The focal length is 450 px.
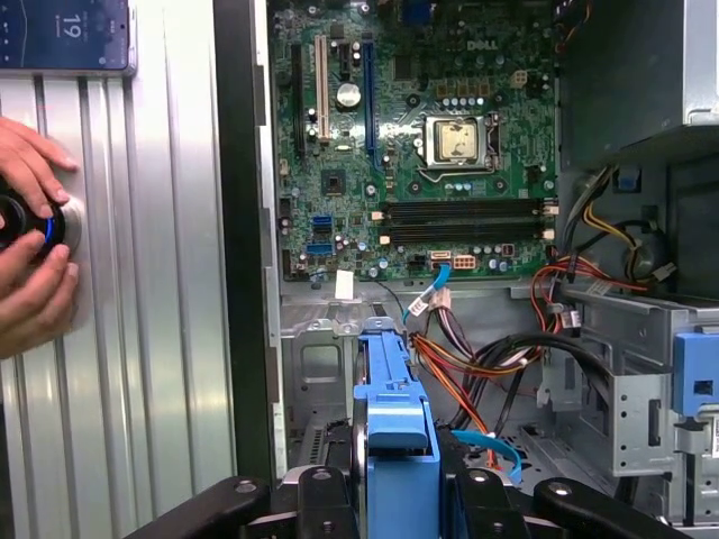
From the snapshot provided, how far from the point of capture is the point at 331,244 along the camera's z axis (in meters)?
0.390

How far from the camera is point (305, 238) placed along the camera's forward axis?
390 millimetres

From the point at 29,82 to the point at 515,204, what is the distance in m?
0.447

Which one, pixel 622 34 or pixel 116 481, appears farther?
pixel 116 481

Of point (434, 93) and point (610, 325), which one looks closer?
point (610, 325)

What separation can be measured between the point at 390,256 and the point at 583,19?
24.6 cm

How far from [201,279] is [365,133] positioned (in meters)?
0.199

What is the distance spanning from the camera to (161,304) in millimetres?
411

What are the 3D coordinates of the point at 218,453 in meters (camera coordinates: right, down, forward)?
(-0.134, 0.170, 0.420)

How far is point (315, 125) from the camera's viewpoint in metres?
0.381

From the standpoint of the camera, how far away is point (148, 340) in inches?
16.27

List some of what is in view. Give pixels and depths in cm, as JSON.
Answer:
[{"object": "round black controller", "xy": [28, 224], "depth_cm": 36.3}]

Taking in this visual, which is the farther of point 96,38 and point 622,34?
point 96,38

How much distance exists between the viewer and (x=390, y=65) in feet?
1.258

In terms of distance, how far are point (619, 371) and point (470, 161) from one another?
0.665 feet

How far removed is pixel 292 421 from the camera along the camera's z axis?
412 millimetres

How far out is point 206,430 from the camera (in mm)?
419

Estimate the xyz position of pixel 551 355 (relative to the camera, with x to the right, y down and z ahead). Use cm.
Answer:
(15.5, 6.5, 35.8)
